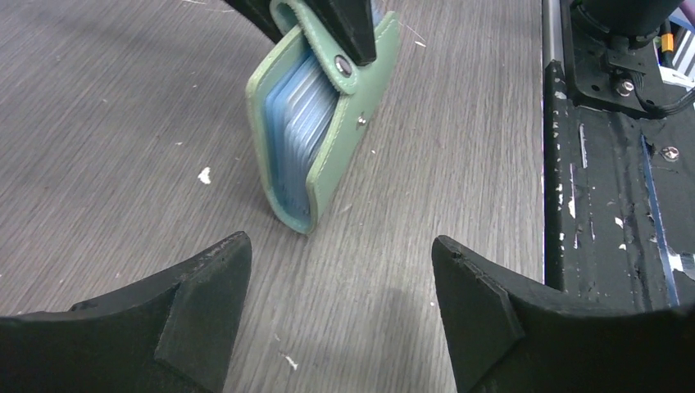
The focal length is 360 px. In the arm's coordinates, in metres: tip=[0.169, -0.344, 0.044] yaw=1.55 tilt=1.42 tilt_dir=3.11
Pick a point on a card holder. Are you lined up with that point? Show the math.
Card holder: pixel (312, 102)
Spot straight below the gripper: (336, 267)
Gap right in the image ≈ -0.015 m
Gap up in the image ≈ 0.041 m
Image right, in the arm's axes = (cos(yaw), sin(yaw)) = (cos(1.55), sin(1.55)) = (0.021, 1.000)
Image up, in the arm's axes = (-sin(yaw), cos(yaw)) = (-1.000, 0.021)
Move = gap right × image right + gap up × image up = -0.015 × (0.021, 1.000) + 0.041 × (-1.000, 0.021) = (-0.041, -0.014) m
New position = tip + move = (0.169, -0.344) + (-0.041, -0.014) = (0.128, -0.358) m
Distance to move = √((-0.041)² + (-0.014)²) = 0.043 m
Lined up (within 0.02 m)? 0.043 ≥ 0.02, so no
